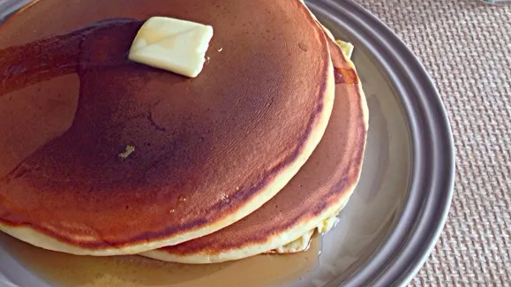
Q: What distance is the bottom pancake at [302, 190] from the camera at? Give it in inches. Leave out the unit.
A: 14.7
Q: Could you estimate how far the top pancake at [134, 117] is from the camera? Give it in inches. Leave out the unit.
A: 14.7
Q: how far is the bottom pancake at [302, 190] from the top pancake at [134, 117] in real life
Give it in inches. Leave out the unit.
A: 3.0
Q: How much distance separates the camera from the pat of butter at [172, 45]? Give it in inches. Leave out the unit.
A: 15.1
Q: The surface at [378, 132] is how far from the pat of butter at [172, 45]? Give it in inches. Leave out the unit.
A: 4.1
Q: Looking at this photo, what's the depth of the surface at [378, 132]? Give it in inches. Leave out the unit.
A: 16.2
